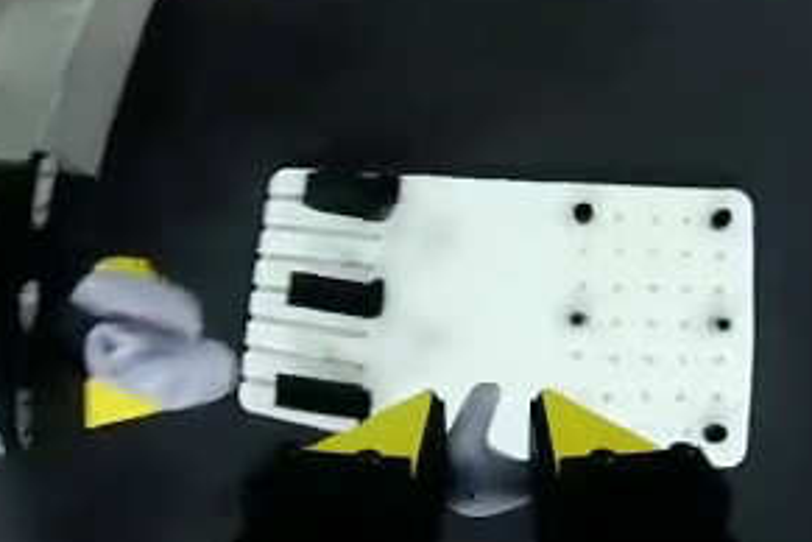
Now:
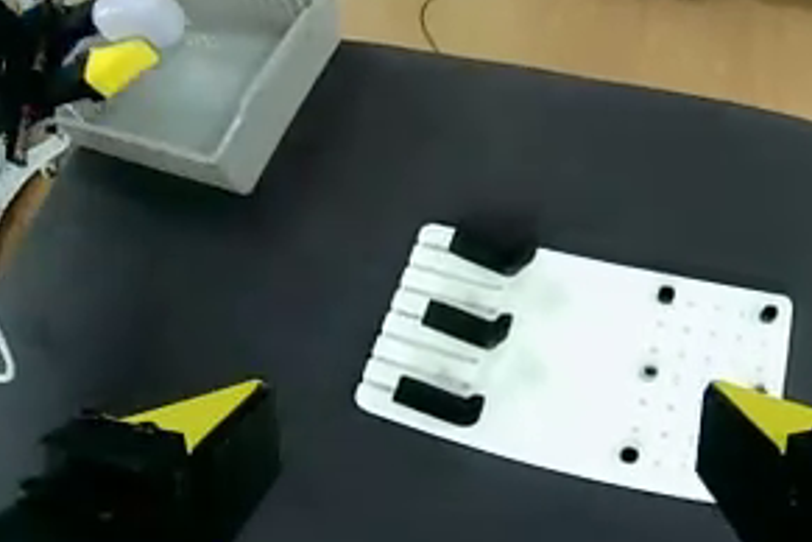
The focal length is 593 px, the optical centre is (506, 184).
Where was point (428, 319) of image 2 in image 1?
[294, 295]
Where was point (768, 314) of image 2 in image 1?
[721, 217]
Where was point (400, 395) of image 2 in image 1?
[282, 396]
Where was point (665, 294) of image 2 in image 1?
[583, 212]
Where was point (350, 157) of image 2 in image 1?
[188, 108]
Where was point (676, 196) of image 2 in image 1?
[579, 77]
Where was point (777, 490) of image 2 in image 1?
on the gripper
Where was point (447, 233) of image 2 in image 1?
[302, 177]
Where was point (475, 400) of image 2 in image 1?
[364, 392]
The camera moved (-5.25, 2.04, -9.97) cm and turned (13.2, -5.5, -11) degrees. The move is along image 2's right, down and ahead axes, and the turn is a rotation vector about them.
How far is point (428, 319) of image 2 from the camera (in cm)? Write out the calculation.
Same point in image 1: (294, 295)
Lens distortion: too large to triangulate
Depth by eye ≈ 40.6 cm
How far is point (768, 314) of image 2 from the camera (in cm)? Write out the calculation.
Same point in image 1: (721, 217)
Lens distortion: too large to triangulate
Depth by eye ≈ 39.0 cm
